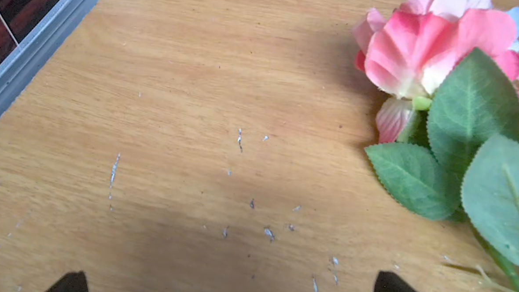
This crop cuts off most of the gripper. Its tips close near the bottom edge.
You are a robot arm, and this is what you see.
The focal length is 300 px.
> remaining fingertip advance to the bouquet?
Roughly 56 mm
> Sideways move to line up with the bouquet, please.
Right by 134 mm
